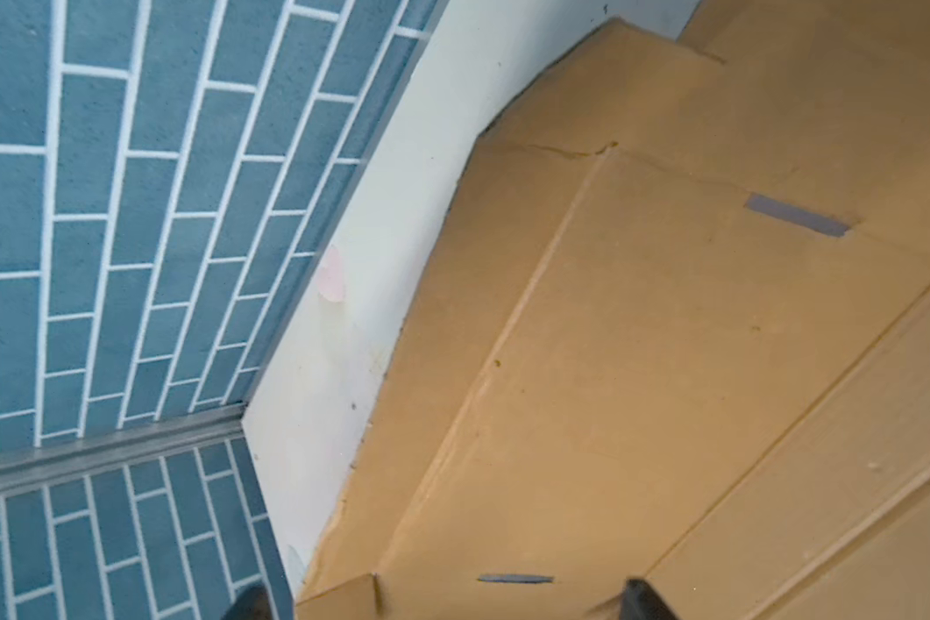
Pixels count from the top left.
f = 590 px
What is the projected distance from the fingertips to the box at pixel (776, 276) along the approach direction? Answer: Something like 10.5 centimeters.
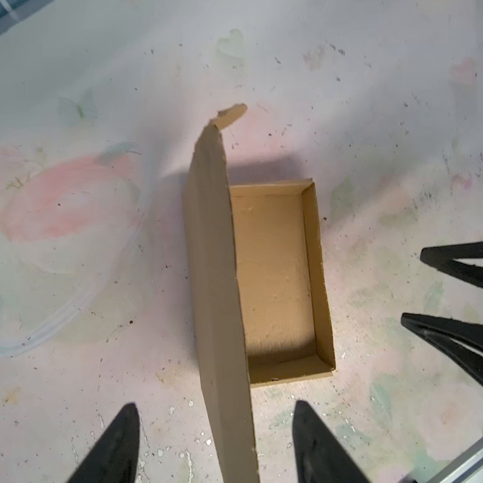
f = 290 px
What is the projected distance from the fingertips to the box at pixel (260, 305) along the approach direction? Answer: Something like 22.5 centimeters.
